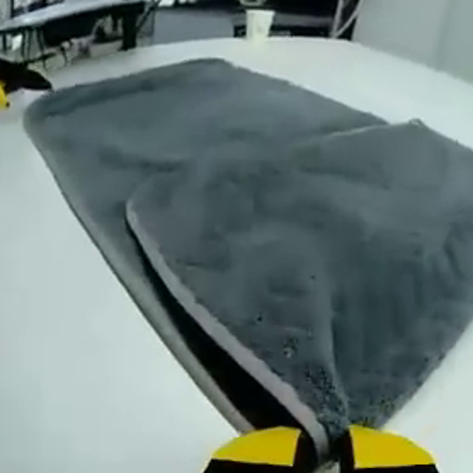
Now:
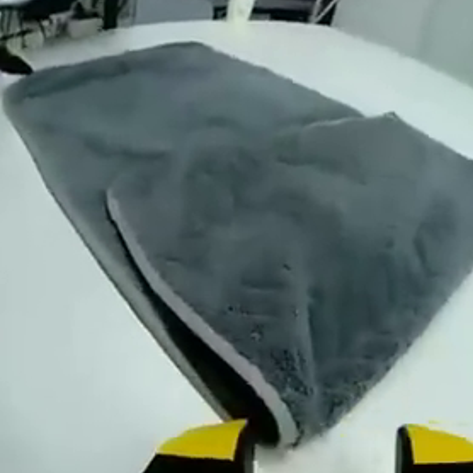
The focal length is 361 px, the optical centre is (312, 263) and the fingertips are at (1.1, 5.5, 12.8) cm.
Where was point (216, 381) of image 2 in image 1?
[241, 398]
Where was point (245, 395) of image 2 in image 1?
[277, 414]
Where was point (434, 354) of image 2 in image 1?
[467, 365]
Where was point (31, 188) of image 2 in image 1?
[49, 200]
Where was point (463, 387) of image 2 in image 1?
out of view
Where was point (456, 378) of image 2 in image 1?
out of view
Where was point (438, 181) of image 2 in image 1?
[463, 185]
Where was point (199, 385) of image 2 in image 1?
[220, 398]
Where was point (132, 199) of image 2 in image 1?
[151, 210]
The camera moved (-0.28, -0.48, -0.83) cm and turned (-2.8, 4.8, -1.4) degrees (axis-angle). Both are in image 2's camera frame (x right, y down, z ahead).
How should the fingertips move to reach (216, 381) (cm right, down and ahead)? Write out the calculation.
Same point in image 1: (241, 398)
Lens distortion: too large to triangulate
Depth by eye ≈ 13.8 cm
Right of the camera ≈ -3.9 cm
Down from the camera ≈ 4.8 cm
Offset = (right, down, depth) - fingertips = (-3.9, 4.8, 13.8) - (1.1, 5.5, 12.8) = (-5.0, -0.7, 1.0) cm
Between the fingers? no
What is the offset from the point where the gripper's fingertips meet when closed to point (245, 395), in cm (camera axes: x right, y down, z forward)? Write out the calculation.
Same point in image 1: (277, 414)
Lens distortion: too large to triangulate
Depth by eye ≈ 13.7 cm
Right of the camera ≈ -2.7 cm
Down from the camera ≈ 5.3 cm
Offset = (right, down, depth) - fingertips = (-2.7, 5.3, 13.7) - (1.1, 5.5, 12.8) = (-3.8, -0.2, 0.9) cm
Between the fingers? maybe
